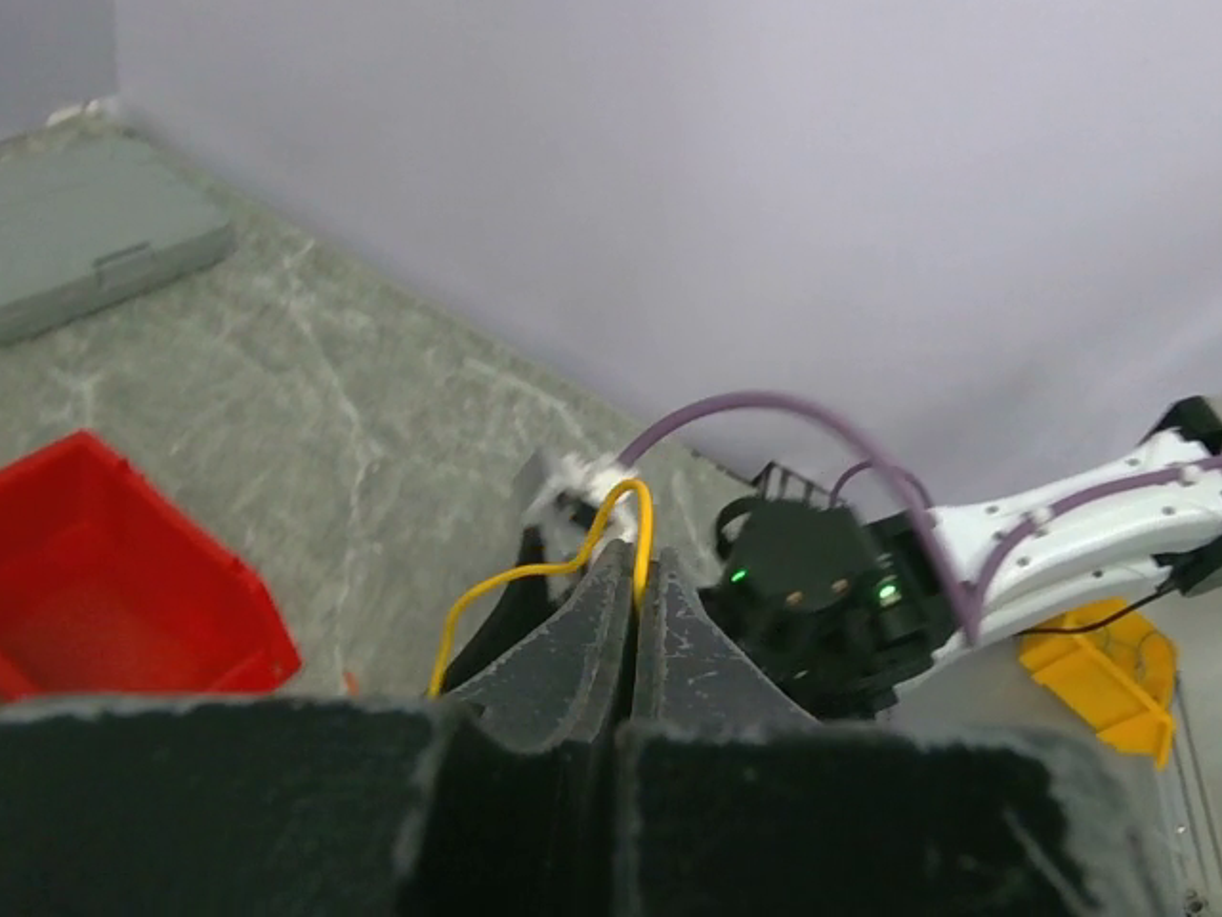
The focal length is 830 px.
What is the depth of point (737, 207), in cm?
68.8
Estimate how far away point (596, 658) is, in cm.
9.1
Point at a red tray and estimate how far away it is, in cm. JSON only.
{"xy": [73, 591], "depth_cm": 49.0}
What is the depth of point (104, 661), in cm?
47.5
